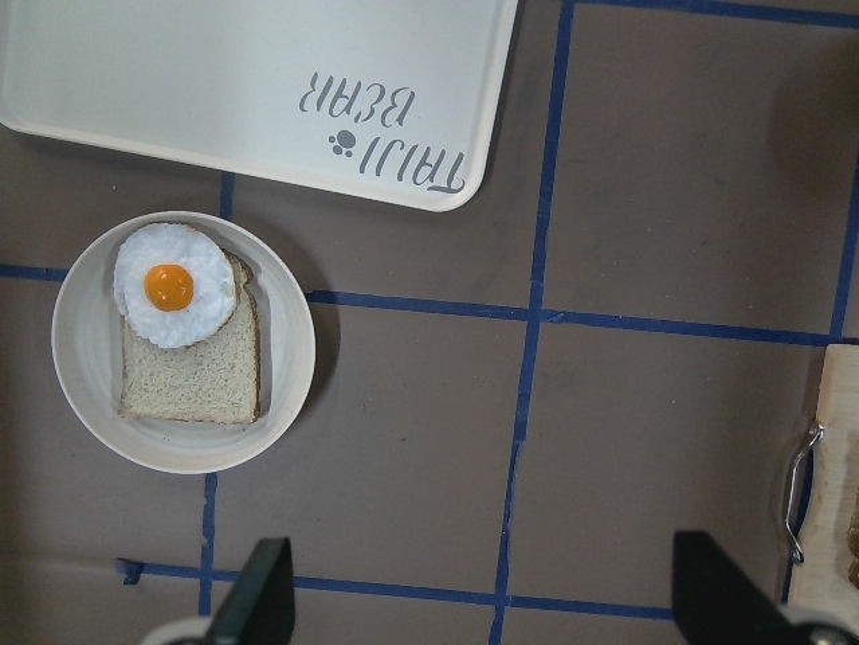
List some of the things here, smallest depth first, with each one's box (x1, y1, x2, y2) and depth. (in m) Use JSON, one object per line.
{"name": "fried egg", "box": [113, 223, 236, 348], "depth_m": 0.452}
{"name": "white rectangular tray", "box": [0, 0, 517, 211], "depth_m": 0.465}
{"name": "bread slice", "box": [119, 253, 259, 423], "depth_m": 0.474}
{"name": "white plate", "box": [51, 211, 315, 473], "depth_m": 0.477}
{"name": "wooden board", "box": [789, 345, 859, 633], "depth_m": 0.495}

